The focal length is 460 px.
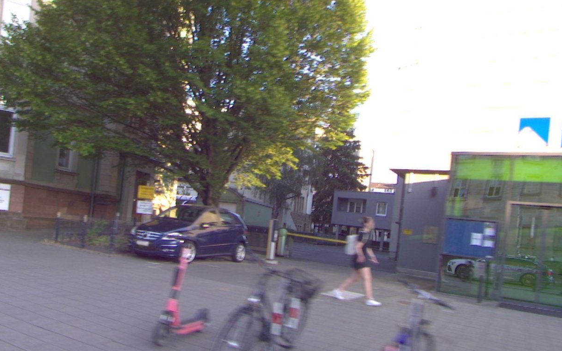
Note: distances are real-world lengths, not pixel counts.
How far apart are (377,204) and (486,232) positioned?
1586 inches

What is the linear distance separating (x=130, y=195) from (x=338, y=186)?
44.8m

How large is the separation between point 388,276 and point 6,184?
47.4ft

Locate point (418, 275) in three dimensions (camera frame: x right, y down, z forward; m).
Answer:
(5.23, 3.73, 17.98)

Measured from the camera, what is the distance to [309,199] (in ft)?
213

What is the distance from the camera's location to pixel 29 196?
696 inches

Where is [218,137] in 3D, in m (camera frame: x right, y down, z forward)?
(-2.21, -1.26, 16.03)

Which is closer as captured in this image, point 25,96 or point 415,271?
point 25,96

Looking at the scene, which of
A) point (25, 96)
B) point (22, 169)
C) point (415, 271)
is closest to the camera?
point (25, 96)

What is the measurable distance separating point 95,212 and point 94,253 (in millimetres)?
10550

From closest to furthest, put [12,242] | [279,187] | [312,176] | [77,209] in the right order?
1. [12,242]
2. [77,209]
3. [279,187]
4. [312,176]

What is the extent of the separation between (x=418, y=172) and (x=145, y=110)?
10576 mm

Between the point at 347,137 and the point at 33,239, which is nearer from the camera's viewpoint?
the point at 33,239

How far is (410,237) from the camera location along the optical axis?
18.3 metres

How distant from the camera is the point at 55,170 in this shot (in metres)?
19.3

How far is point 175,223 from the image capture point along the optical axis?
12044mm

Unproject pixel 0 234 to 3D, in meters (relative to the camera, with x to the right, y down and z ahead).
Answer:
(-9.52, 1.89, 14.51)

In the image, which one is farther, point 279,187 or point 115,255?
point 279,187

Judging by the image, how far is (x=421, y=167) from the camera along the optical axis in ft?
59.9

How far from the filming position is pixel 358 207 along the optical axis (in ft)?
191

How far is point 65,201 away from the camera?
65.4 feet

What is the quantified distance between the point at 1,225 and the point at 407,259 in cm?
1535

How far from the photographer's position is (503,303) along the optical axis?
1216 cm
